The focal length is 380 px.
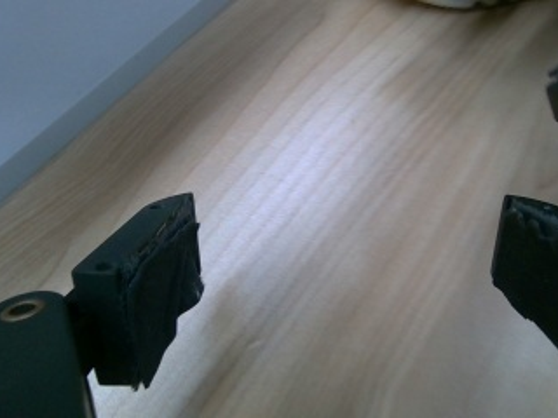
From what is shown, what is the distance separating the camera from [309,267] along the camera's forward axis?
0.13 metres

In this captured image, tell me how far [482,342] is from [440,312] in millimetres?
17

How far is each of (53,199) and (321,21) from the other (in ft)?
0.46

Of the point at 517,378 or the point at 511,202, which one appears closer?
the point at 511,202

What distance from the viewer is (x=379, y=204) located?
0.14m

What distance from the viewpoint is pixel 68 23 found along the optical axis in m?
0.17

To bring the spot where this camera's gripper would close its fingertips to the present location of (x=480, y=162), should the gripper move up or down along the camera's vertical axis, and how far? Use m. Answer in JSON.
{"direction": "up", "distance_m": 0.027}

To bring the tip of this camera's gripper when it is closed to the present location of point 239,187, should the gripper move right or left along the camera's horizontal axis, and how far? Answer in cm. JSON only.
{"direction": "left", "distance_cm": 3.3}

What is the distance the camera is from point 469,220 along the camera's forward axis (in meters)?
0.14

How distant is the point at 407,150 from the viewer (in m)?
0.15

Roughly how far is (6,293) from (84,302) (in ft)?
0.28

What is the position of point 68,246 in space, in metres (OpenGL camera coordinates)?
(-0.073, -0.013, -0.138)

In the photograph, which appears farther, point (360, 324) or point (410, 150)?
point (410, 150)

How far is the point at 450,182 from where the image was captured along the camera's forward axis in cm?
14.6

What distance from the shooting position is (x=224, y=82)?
16.6 centimetres

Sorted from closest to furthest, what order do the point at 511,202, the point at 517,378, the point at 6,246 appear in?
the point at 511,202 < the point at 517,378 < the point at 6,246

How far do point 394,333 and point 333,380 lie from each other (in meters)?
0.03

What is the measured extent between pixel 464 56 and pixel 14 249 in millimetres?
201

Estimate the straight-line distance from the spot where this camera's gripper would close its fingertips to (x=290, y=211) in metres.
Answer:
0.03

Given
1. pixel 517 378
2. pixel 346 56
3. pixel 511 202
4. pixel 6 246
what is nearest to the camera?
pixel 511 202

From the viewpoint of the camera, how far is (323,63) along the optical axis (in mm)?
170

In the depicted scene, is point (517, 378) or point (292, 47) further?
point (292, 47)

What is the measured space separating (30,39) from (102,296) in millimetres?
149

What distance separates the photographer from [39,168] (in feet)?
0.49

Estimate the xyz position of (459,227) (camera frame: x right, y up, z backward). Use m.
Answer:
(0.069, -0.007, -0.139)

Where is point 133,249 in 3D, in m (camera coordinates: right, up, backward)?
(-0.027, -0.008, -0.072)

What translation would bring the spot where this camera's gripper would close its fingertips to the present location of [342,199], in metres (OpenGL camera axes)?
(0.006, 0.011, -0.031)
